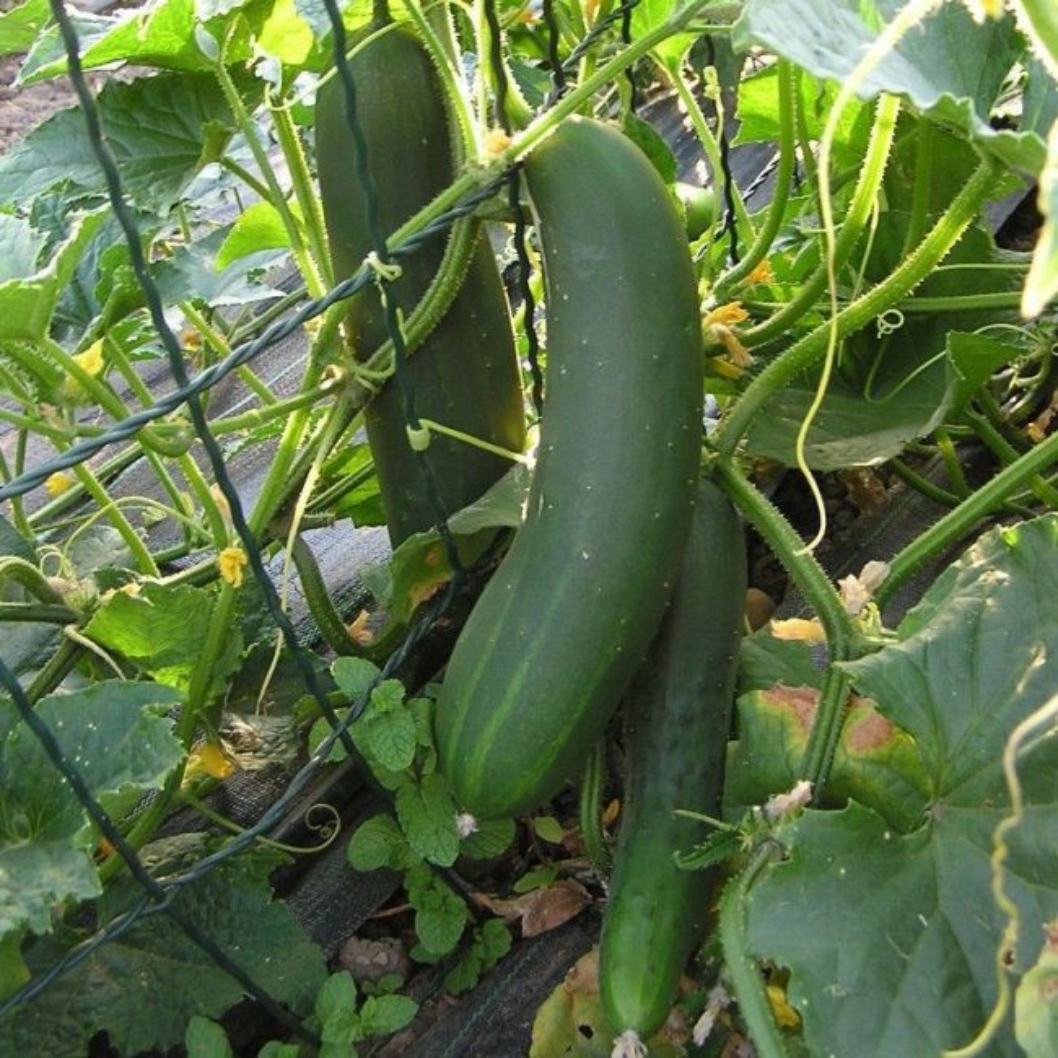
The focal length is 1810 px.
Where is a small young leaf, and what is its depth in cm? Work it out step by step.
Position in the image: (430, 819)
Opposite edges: (419, 785), (445, 866)
Size in pixels = sqrt((445 - 419)^2 + (866 - 785)^2) = 85 px
True size ≈ 3.3 cm
Distance = focal length * true size / size in pixels = 1810 * 3.3 / 85 = 70.3 cm
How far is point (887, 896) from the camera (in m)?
0.572
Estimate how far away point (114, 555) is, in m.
0.834
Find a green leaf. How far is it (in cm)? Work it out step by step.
Position in the image: (891, 367)
Opposite edges: (793, 464), (998, 253)
Size in pixels = sqrt((998 - 793)^2 + (464 - 253)^2) = 294 px
True size ≈ 13.2 cm
Distance = focal length * true size / size in pixels = 1810 * 13.2 / 294 = 81.3 cm
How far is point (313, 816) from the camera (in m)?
0.793
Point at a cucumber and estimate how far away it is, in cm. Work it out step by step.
Position in the image: (583, 480)
Opposite edges: (524, 808), (642, 153)
Size in pixels = sqrt((642 - 524)^2 + (808 - 153)^2) = 666 px
True size ≈ 24.1 cm
Distance = focal length * true size / size in pixels = 1810 * 24.1 / 666 = 65.5 cm
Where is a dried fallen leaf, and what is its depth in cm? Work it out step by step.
Position in the image: (541, 907)
Opposite edges: (494, 913), (590, 899)
Size in pixels = sqrt((590 - 494)^2 + (913 - 899)^2) = 97 px
True size ≈ 4.1 cm
Distance = focal length * true size / size in pixels = 1810 * 4.1 / 97 = 76.5 cm
